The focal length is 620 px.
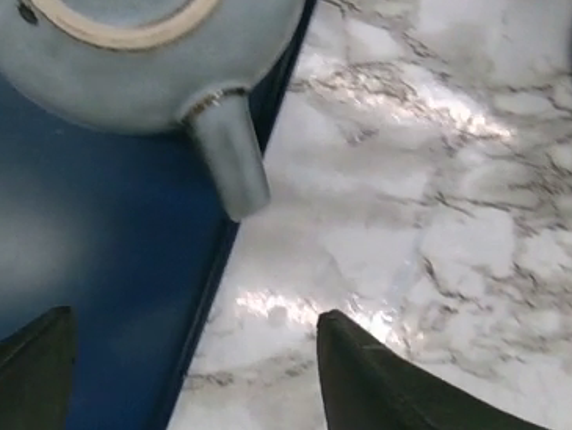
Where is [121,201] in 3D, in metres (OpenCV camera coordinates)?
(-0.064, -0.005, 0.232)

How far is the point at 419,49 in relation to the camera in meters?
0.243

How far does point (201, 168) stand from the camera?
0.771 feet

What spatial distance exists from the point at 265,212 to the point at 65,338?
0.394 feet

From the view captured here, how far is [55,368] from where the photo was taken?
127mm

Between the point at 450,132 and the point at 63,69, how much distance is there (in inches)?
6.33

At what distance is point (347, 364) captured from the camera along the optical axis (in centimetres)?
11.5

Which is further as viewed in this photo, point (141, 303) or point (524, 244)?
point (524, 244)

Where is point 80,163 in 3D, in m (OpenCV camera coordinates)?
(-0.078, -0.019, 0.227)

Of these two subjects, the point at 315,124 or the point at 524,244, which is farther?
the point at 524,244

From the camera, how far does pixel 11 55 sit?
0.466 feet

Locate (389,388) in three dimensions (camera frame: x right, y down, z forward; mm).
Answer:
(16, 27, 95)

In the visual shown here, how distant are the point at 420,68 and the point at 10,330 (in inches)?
7.56

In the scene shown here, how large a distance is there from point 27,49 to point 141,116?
0.031 meters

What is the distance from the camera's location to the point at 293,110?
0.239m

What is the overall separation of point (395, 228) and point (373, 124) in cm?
4.3

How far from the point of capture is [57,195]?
0.228 meters

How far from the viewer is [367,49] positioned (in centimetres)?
23.9

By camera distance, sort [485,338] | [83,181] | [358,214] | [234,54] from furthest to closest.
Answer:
[485,338]
[358,214]
[83,181]
[234,54]

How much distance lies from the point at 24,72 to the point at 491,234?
0.644ft

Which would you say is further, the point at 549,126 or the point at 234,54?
the point at 549,126

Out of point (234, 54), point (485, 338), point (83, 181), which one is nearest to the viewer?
point (234, 54)

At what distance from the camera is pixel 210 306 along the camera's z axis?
245mm
